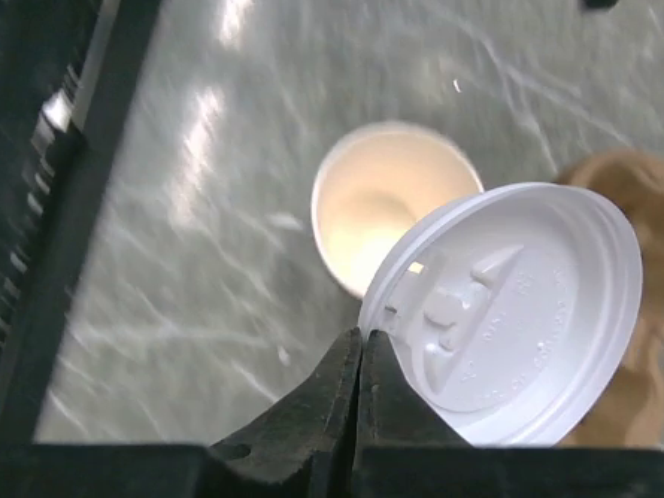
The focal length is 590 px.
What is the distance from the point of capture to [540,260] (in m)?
0.170

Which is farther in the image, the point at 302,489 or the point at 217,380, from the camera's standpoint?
the point at 217,380

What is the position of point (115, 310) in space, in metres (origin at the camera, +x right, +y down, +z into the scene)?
(-0.136, 0.040, 0.383)

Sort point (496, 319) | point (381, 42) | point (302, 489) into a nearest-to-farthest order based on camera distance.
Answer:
point (302, 489), point (496, 319), point (381, 42)

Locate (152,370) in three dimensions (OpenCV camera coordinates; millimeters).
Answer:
(-113, 77, 380)

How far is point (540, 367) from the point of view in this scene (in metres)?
0.182

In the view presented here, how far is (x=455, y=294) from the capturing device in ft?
0.541

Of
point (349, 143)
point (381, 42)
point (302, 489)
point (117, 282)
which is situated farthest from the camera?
point (381, 42)

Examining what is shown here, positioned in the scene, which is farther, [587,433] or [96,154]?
[96,154]

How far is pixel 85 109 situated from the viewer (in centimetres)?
39.7

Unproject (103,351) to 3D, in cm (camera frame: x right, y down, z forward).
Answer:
(-14.3, 6.5, 38.0)

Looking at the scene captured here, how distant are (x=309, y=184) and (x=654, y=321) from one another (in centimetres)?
23.4

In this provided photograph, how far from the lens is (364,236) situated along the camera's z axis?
1.223ft

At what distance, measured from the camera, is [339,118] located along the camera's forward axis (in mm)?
404

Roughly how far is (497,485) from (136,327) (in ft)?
1.237

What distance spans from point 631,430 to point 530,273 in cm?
21.6

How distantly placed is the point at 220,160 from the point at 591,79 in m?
0.271

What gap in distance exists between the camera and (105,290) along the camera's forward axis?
0.384 meters

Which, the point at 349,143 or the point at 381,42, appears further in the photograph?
the point at 381,42

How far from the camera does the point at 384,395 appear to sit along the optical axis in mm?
99

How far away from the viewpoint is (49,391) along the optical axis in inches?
14.80

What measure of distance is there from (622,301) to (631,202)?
0.692 feet

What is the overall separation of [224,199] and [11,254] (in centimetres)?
13.5
